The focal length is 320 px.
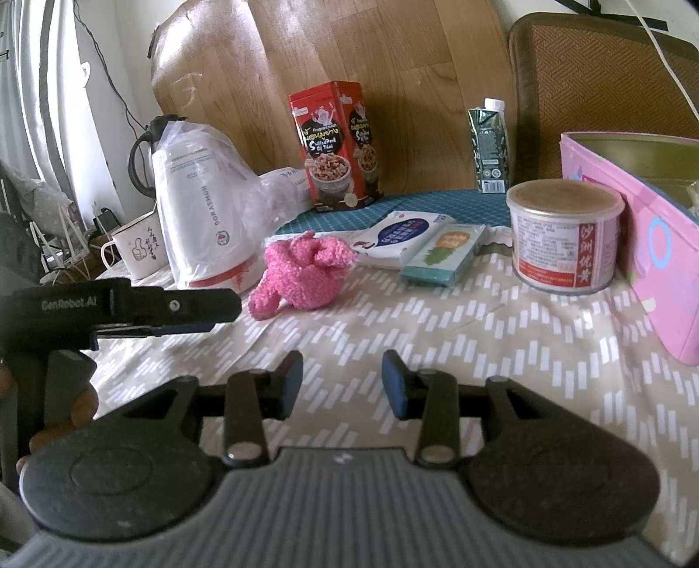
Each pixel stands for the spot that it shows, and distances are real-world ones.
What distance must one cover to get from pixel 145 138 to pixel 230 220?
1.495 feet

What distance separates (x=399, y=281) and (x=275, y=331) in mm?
94

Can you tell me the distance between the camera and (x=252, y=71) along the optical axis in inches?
20.29

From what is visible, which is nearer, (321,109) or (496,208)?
(496,208)

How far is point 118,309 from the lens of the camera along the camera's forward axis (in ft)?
0.368

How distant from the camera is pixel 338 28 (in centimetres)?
40.9

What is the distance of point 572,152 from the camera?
9.50 inches

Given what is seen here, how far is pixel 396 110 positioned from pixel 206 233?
0.358 metres

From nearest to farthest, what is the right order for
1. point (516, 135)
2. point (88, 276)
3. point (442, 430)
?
point (442, 430) < point (516, 135) < point (88, 276)

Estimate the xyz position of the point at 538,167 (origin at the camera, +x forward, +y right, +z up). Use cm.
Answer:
(38.4, 28.5, 16.2)

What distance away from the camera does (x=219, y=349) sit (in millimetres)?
218

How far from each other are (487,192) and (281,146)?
0.392m

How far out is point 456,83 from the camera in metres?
0.391

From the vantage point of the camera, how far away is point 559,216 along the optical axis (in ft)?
0.490

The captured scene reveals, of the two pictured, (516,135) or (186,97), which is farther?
(186,97)

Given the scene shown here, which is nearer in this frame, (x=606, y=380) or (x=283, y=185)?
(x=606, y=380)

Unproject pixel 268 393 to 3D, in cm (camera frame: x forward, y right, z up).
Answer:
(9.3, -2.1, -3.4)

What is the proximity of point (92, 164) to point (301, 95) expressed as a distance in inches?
27.49

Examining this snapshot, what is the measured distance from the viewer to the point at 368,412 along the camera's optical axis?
0.142 meters

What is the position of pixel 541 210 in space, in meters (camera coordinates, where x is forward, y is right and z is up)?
(0.160, 0.116, 0.040)

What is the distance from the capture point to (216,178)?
0.259 meters

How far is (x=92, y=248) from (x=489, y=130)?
35.48 inches

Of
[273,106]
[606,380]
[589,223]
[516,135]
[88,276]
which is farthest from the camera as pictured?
[88,276]
